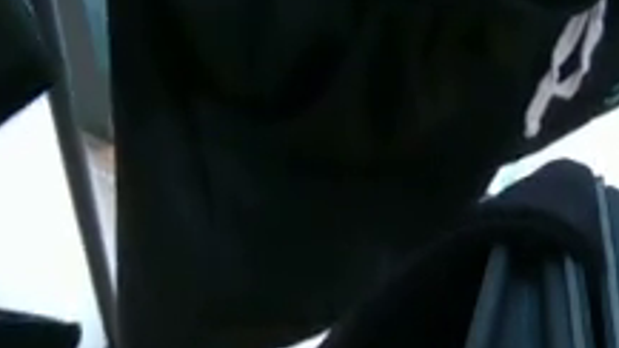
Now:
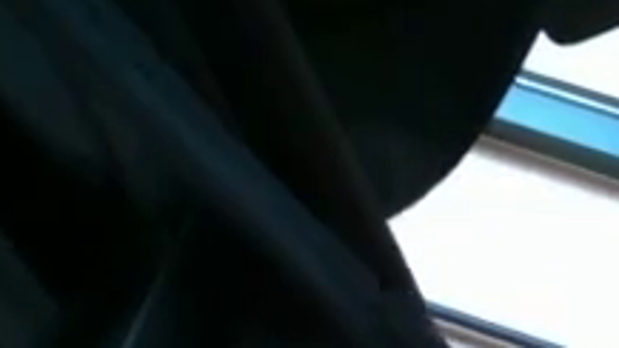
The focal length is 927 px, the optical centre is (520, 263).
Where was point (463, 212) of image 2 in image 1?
hidden
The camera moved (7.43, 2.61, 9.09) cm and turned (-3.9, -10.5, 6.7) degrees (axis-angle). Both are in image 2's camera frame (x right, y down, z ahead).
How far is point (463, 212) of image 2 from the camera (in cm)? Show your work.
In image 1: hidden, so can't triangulate
Depth ~ 134.5 cm
